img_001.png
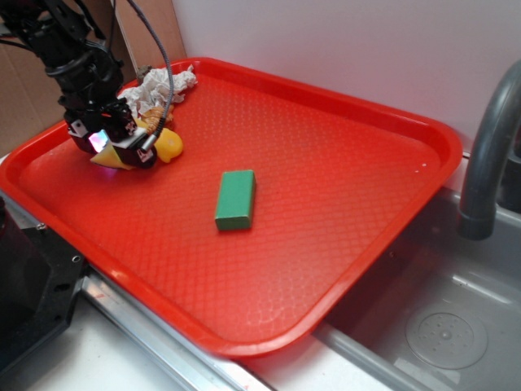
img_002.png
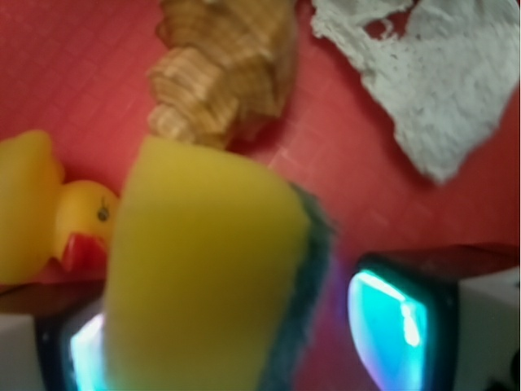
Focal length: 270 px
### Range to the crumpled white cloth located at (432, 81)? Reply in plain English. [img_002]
The scene depth at the crumpled white cloth located at (432, 81) is 6.1cm.

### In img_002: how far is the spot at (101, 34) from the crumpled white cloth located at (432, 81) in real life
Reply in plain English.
Taking depth into account, the crumpled white cloth located at (432, 81) and the spot at (101, 34) are 9.3cm apart.

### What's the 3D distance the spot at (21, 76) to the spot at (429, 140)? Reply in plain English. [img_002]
The direct distance between the spot at (21, 76) and the spot at (429, 140) works out to 11.9cm.

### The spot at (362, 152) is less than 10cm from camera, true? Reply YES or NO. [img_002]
YES

